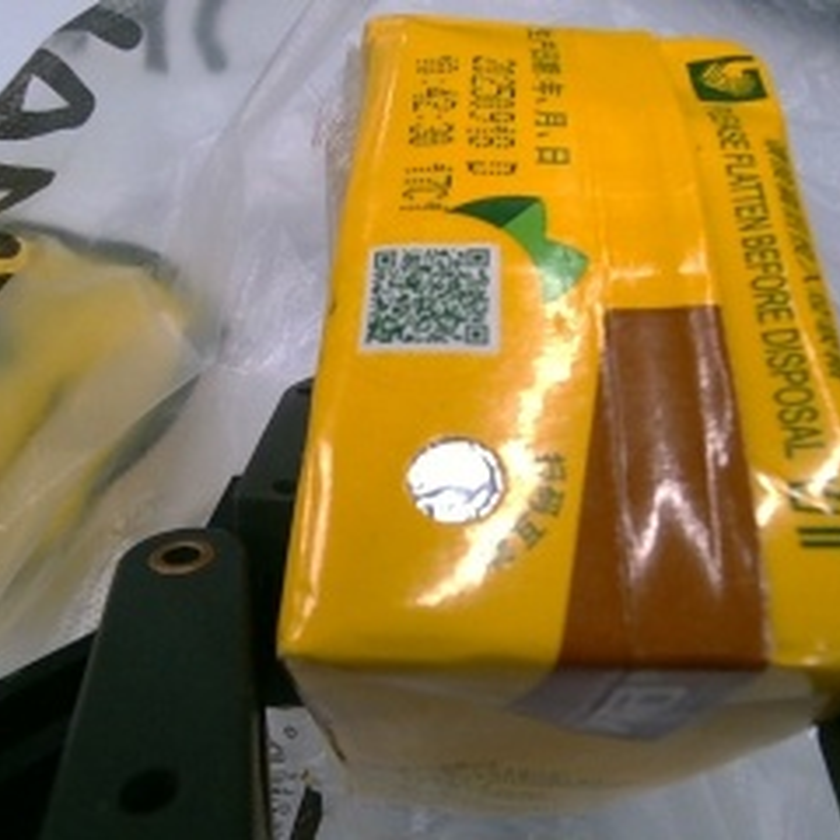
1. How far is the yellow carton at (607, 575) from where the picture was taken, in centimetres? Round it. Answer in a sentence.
In camera coordinates, the yellow carton at (607, 575) has a depth of 6 cm.
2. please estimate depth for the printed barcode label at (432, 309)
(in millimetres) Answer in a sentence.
The distance between the lens and the printed barcode label at (432, 309) is 73 mm.
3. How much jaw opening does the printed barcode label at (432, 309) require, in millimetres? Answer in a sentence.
The printed barcode label at (432, 309) has a width of 12 mm.
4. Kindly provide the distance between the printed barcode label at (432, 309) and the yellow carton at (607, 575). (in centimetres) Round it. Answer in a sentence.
The Euclidean distance from the printed barcode label at (432, 309) to the yellow carton at (607, 575) measures 3 cm.
